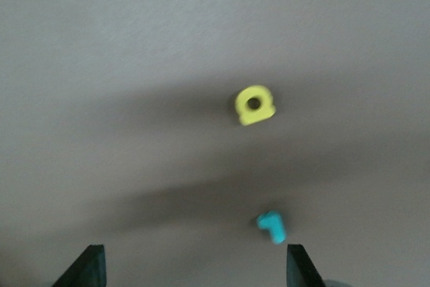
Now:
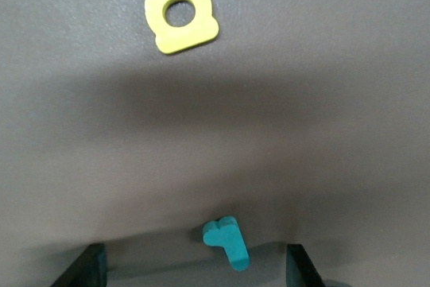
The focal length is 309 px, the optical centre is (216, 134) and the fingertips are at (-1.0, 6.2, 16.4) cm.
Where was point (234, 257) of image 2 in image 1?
[276, 235]
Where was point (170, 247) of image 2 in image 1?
[237, 229]
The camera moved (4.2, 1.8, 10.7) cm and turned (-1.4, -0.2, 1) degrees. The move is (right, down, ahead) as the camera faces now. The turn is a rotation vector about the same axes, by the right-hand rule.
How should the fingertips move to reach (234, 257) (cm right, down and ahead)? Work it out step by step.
In image 1: (276, 235)
Lens distortion: small
Corrected for the turn = (276, 235) rotated by (1.4, 0.2, -1) degrees = (278, 226)
Disparity in x = 278 - 234 = 44 px
Pixels from centre = 278 - 216 = 62 px
Depth = (focal length * move right - pixels from centre * move ahead) / disparity = (309 * 4.2 - 62 * 10.7) / 44 = (1297.8 - 663.4) / 44 = 634.4 / 44 = 14.4 cm
Right of the camera = (x - centre x) * depth / focal length = (234 - 216) * 14.4 / 309 = 0.8 cm
Down from the camera = (y - centre y) * depth / focal length = (257 - 134) * 14.4 / 309 = 5.7 cm
From the fingertips = (right, down, depth) - fingertips = (0.8, 5.7, 14.4) - (-1.0, 6.2, 16.4) = (1.8, -0.5, -2.0) cm
Between the fingers? yes
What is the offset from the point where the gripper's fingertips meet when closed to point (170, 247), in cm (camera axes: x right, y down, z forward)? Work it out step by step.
In image 1: (237, 229)
Lens distortion: small
Corrected for the turn = (237, 229) rotated by (1.4, 0.2, -1) degrees = (240, 220)
Disparity in x = 240 - 170 = 70 px
Pixels from centre = 240 - 216 = 24 px
Depth = (focal length * move right - pixels from centre * move ahead) / disparity = (309 * 4.2 - 24 * 10.7) / 70 = (1297.8 - 256.8) / 70 = 1041 / 70 = 14.9 cm
Right of the camera = (x - centre x) * depth / focal length = (170 - 216) * 14.9 / 309 = -2.2 cm
Down from the camera = (y - centre y) * depth / focal length = (247 - 134) * 14.9 / 309 = 5.4 cm
From the fingertips = (right, down, depth) - fingertips = (-2.2, 5.4, 14.9) - (-1.0, 6.2, 16.4) = (-1.2, -0.8, -1.5) cm
Between the fingers? yes
